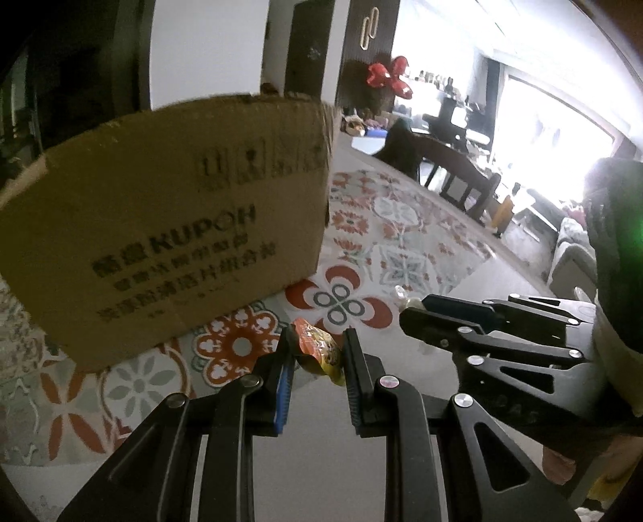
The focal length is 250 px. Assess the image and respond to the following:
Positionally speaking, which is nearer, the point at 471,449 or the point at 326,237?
the point at 471,449

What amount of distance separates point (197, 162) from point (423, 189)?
43.4 centimetres

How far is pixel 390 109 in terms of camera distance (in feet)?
7.42

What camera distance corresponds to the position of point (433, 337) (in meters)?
0.12

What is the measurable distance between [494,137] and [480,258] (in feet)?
14.53

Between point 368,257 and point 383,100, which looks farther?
point 383,100

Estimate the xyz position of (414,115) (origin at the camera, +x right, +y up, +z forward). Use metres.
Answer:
(1.250, 2.058, 2.587)

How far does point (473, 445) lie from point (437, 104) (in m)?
3.88

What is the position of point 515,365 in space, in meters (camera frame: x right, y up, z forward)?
(0.083, -0.039, 0.075)

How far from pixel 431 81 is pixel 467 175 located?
3.06 m

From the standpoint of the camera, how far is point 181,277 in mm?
135

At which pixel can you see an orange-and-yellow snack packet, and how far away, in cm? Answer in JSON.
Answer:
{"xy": [320, 350], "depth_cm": 10.0}

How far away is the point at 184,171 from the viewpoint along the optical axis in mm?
97

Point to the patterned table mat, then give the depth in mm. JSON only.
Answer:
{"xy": [402, 225], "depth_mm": 322}

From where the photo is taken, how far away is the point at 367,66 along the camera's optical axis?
6.133ft

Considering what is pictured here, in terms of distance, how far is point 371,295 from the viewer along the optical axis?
225mm

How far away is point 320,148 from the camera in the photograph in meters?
0.14

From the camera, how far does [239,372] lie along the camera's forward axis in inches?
6.25

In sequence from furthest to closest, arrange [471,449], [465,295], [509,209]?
[509,209] > [465,295] > [471,449]
